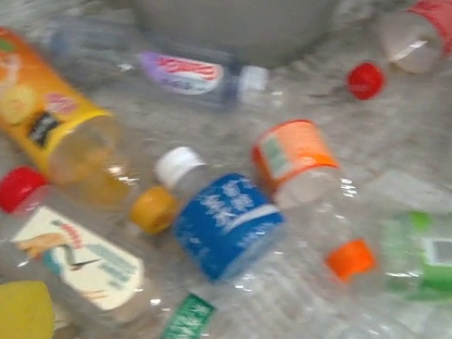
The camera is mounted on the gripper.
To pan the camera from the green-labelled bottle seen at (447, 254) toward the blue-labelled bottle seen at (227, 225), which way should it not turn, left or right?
Right

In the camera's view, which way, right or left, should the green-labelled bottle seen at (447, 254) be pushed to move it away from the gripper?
Right

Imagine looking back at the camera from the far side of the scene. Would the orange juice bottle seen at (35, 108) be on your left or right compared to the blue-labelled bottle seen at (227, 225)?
Right

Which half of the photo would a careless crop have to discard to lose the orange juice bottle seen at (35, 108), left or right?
Left

